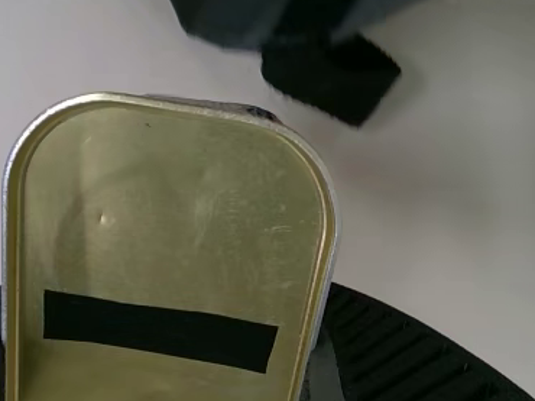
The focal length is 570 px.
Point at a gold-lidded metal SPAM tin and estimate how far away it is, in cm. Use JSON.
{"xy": [167, 216], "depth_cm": 9.2}
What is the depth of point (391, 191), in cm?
22.8
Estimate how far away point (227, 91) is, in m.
0.233
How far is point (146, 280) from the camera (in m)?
0.095
